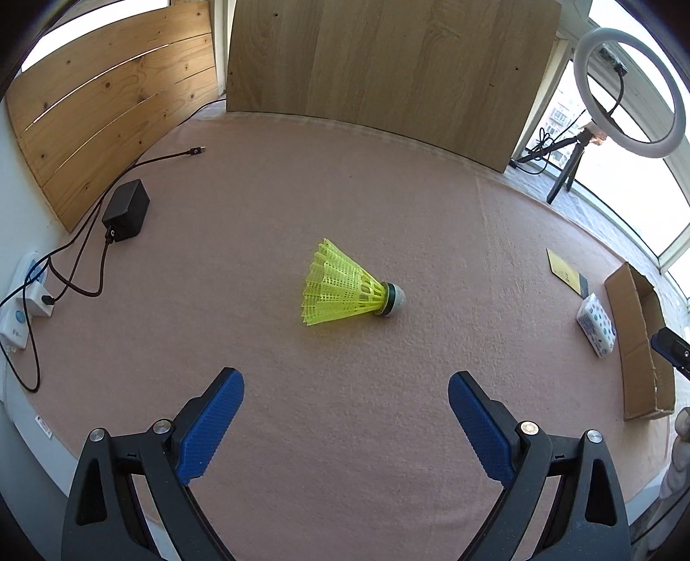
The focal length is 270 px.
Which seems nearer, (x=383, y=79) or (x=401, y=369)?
(x=401, y=369)

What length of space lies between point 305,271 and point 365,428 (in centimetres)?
14.1

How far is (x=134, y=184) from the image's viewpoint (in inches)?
8.74

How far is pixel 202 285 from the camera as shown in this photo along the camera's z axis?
0.21m

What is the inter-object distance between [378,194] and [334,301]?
7.16 inches

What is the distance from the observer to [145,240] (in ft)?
0.75

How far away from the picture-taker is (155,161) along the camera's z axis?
30.0 centimetres

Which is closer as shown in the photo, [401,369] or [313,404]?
[313,404]

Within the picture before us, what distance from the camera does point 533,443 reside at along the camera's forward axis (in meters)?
0.06

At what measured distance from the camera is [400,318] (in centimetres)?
22.4

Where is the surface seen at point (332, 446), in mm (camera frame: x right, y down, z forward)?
(-10, 108, 167)

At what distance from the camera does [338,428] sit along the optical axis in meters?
0.17

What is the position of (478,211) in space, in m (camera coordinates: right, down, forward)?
(0.181, -0.114, 0.320)

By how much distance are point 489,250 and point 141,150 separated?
1.840 feet

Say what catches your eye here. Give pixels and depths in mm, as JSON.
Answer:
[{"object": "yellow shuttlecock", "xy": [345, 287], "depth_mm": 181}, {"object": "pink worktop", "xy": [345, 194], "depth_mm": 295}]

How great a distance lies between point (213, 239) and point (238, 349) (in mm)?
121

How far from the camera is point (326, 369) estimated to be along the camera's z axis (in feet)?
0.64

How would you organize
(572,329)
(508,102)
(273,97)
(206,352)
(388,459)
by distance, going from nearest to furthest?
1. (388,459)
2. (206,352)
3. (572,329)
4. (508,102)
5. (273,97)
